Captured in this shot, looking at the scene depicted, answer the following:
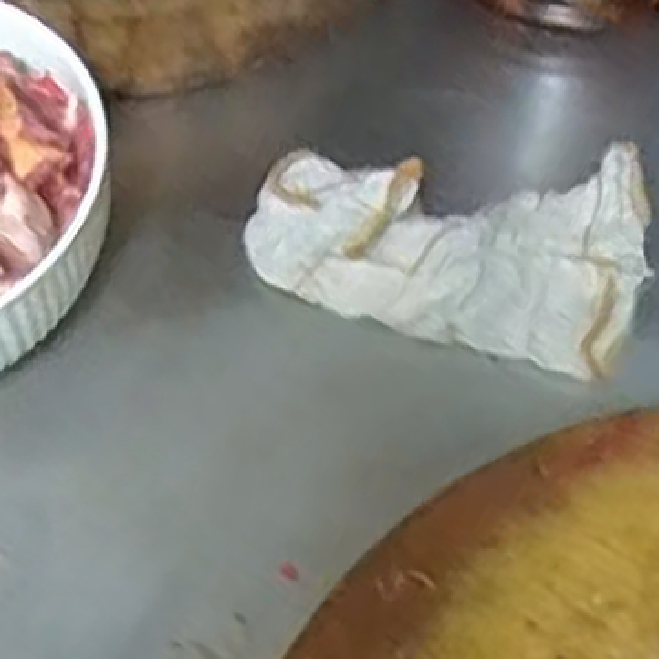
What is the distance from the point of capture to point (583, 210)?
27.35 inches

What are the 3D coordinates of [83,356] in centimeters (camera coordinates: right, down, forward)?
(-12.4, 1.4, 67.5)

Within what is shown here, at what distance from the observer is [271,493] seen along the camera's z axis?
615mm

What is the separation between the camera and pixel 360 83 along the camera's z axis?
801 millimetres

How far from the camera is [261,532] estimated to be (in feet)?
1.982

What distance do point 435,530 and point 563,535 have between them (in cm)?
4.6

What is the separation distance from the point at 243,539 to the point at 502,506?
0.525ft

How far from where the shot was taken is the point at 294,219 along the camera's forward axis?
675 mm

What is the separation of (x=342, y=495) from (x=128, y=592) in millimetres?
106

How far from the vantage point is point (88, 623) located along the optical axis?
1.931 ft

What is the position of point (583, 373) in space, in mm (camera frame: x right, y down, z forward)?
(122, 21, 648)

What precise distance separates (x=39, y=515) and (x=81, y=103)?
7.76 inches

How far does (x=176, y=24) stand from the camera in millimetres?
719

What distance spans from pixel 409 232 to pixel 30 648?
265 millimetres

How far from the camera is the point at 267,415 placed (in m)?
0.641

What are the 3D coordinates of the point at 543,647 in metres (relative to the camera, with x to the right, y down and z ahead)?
(0.073, 0.108, 0.454)

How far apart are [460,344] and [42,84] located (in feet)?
0.789

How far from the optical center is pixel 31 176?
618mm
